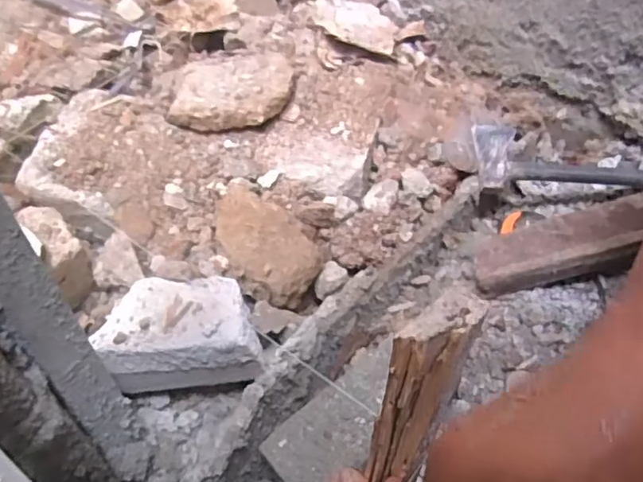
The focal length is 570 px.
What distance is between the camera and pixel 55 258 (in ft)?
1.906

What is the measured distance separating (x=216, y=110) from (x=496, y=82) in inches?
17.08

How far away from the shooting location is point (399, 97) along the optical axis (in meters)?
0.775

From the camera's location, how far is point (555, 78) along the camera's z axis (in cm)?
80.3

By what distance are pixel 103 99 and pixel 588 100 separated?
65.6 centimetres

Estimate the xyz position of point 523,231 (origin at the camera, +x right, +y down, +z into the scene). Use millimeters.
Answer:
(227, -10, 644)

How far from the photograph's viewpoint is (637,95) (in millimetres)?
730

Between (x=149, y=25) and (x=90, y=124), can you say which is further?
(x=149, y=25)

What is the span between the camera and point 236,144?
70.0 centimetres

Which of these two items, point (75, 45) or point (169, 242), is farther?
point (75, 45)

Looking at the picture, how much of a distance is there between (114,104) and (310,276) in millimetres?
360

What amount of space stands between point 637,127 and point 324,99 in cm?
40.6

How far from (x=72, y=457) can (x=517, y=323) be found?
44.8 cm

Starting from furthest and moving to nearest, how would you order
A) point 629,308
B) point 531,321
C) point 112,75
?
1. point 112,75
2. point 531,321
3. point 629,308

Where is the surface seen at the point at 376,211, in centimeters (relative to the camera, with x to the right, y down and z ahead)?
(6.3, -3.4, 66.8)

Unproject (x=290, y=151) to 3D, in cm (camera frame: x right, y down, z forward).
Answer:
(-3.7, -10.9, 69.9)

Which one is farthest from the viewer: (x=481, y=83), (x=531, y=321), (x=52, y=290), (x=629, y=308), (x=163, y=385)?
(x=481, y=83)

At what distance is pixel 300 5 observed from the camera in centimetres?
86.4

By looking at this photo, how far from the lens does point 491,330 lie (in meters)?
0.619

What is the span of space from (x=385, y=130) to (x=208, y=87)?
230 mm

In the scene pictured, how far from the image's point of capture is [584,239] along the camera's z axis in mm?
626

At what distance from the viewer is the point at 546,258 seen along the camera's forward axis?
62.2 centimetres
